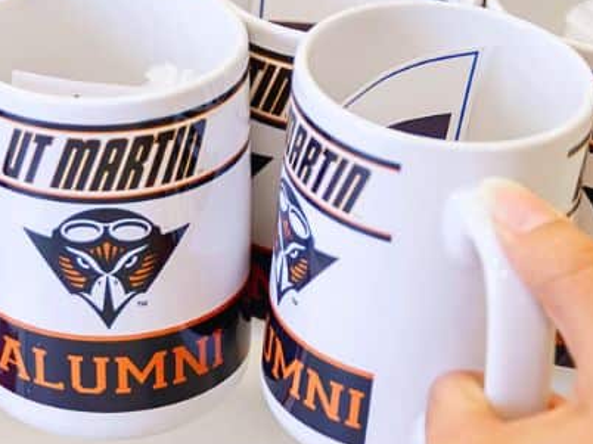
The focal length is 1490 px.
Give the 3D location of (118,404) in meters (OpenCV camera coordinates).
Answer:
(-0.06, 0.07, 0.54)

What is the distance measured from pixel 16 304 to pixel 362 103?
0.14m

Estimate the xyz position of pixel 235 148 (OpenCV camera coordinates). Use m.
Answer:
(-0.02, -0.03, 0.53)

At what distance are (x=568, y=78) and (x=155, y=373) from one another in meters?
0.18

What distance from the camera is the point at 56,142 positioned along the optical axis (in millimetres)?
490

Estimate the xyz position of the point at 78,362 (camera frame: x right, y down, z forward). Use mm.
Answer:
(-77, 50, 531)

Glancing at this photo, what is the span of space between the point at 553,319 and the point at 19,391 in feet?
0.68

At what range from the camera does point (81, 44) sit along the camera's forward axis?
58 cm

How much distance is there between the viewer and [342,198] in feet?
1.57

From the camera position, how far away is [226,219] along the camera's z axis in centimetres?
54

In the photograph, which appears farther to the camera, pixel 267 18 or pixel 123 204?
pixel 267 18

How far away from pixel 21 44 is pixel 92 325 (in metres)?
0.11

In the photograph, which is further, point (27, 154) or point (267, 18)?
point (267, 18)

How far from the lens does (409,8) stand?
54 centimetres

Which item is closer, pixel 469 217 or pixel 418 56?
pixel 469 217

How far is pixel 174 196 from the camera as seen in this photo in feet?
1.67

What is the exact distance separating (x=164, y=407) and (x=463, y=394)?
13 cm

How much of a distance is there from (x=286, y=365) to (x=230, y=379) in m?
0.05

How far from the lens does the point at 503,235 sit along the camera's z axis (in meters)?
0.44

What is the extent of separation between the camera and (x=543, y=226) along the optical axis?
44 cm

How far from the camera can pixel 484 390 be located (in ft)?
1.53
